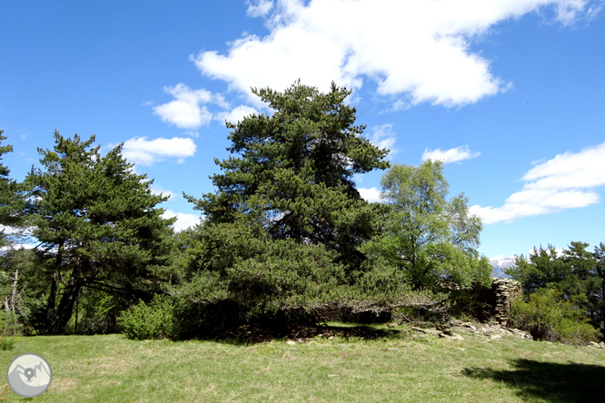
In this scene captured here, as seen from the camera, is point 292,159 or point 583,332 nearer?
point 292,159

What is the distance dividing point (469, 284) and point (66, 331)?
25462 millimetres

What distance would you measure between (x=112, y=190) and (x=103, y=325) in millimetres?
23534

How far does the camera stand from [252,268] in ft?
42.1

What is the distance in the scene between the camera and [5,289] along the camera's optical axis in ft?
76.6

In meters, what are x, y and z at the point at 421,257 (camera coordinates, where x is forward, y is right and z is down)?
(19.36, 7.22, 3.40)

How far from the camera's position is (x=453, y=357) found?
1102 centimetres

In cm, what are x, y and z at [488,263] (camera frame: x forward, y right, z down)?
(2033, 1189, 398)

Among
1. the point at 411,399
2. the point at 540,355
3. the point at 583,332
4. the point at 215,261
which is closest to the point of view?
the point at 411,399

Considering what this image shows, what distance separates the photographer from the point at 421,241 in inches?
772

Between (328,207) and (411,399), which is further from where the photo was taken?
(328,207)

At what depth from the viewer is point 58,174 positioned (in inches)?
802

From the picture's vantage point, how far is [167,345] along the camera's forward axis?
13.1m

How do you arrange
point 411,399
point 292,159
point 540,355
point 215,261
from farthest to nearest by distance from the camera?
point 292,159, point 215,261, point 540,355, point 411,399

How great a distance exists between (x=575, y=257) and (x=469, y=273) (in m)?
32.0

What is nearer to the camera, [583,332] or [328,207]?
[328,207]

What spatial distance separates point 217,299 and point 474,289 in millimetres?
17070

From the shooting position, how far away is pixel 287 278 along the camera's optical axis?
43.2 ft

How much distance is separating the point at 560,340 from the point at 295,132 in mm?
19478

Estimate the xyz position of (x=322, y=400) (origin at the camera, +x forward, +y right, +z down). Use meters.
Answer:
(6.88, 0.44, 4.32)

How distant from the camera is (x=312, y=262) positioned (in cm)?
1443

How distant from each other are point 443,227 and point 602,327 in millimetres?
34815

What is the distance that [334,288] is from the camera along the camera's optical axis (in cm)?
1415
